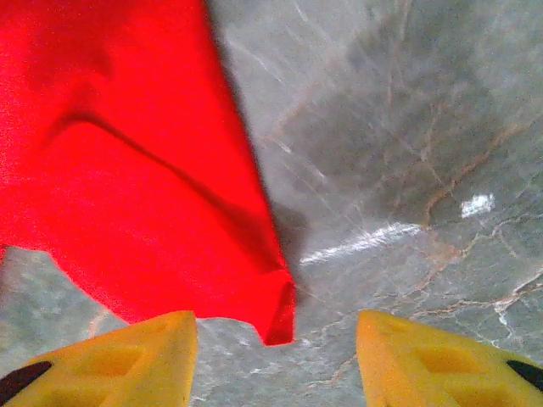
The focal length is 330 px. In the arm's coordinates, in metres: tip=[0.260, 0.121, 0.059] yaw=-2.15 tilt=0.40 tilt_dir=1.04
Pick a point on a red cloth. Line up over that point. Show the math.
Red cloth: at (129, 174)
Where the gripper would land: (319, 244)
Gap right in the image ≈ -0.082 m
Gap up in the image ≈ 0.020 m
Image right, in the arm's axes = (cos(yaw), sin(yaw)) = (cos(-2.15), sin(-2.15)) = (-0.547, -0.837)
Image up, in the arm's axes = (-sin(yaw), cos(yaw)) = (0.837, -0.547)
Move = gap right × image right + gap up × image up = -0.082 × (-0.547, -0.837) + 0.020 × (0.837, -0.547) = (0.062, 0.058) m
Goal = tip + move = (0.260, 0.121) + (0.062, 0.058) = (0.322, 0.179) m
Length of the move = √(0.062² + 0.058²) = 0.085 m
Lined up before the move (within 0.02 m)? 0.085 ≥ 0.02, so no
